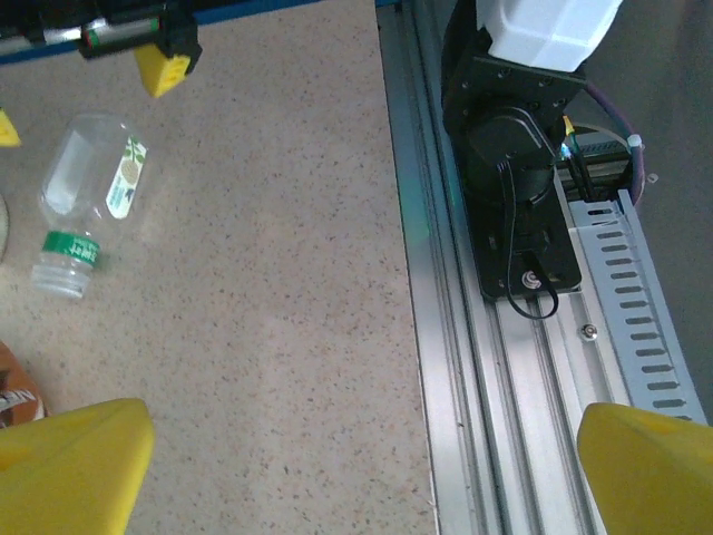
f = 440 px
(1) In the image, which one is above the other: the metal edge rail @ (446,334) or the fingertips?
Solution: The metal edge rail @ (446,334).
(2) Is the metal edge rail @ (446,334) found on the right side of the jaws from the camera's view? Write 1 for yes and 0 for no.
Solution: 1
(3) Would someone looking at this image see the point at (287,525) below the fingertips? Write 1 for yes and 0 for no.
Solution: 1.
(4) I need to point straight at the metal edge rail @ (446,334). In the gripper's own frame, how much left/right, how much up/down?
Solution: Right: 6.0 centimeters; down: 11.4 centimeters.
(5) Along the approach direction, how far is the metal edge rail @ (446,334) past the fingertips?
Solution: 19.2 centimeters.
